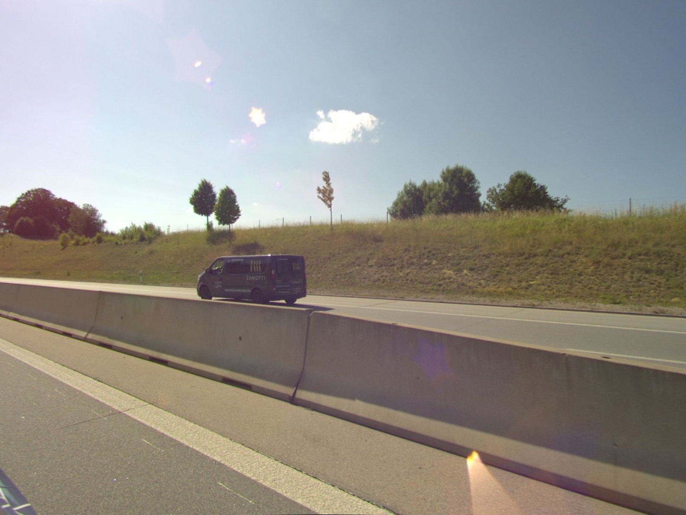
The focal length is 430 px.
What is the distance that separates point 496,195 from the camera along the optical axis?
63962 millimetres

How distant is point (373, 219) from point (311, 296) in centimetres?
2331

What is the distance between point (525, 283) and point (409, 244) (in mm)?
8900

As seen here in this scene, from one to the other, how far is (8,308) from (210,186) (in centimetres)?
3886

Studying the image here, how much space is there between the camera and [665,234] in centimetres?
1923

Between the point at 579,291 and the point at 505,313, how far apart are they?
20.3ft

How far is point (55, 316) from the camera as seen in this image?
32.5 feet

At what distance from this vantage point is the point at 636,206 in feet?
79.7

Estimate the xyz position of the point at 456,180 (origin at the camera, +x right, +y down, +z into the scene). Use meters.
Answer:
(12.55, -8.24, 47.81)

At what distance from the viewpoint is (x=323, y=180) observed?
35221mm

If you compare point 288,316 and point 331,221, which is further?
point 331,221

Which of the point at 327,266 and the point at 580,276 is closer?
the point at 327,266

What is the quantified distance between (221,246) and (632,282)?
112 feet

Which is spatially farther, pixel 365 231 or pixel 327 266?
pixel 365 231

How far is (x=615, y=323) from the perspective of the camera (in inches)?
439

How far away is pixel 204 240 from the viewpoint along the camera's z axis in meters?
46.8

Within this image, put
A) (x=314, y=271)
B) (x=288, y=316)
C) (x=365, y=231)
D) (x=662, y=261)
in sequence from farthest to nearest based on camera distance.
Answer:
(x=365, y=231) → (x=662, y=261) → (x=314, y=271) → (x=288, y=316)

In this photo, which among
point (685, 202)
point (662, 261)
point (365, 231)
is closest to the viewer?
point (662, 261)

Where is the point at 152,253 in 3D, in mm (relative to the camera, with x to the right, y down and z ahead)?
(-21971, -459, 48603)

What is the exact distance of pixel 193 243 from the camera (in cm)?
4446

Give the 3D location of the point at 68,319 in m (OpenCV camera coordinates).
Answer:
(-6.18, 1.35, 9.39)

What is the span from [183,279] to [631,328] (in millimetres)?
32363

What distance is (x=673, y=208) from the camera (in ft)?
74.1
